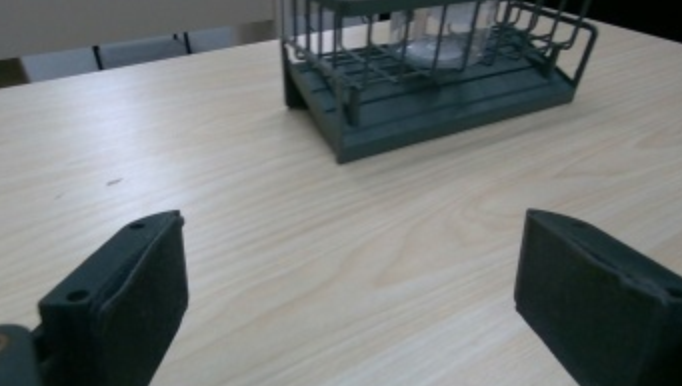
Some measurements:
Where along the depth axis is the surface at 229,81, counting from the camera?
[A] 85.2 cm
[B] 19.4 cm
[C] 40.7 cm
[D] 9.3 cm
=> C
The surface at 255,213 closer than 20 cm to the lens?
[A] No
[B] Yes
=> A
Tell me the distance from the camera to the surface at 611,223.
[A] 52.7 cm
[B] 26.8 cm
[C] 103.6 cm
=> B
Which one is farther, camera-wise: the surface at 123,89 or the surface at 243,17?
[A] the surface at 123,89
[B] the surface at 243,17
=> B
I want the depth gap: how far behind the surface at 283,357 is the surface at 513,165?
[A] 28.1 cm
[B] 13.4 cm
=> B
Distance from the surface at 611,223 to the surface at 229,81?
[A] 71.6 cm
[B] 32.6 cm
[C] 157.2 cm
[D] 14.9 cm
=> B
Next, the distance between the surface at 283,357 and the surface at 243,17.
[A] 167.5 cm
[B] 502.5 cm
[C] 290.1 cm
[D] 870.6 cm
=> A
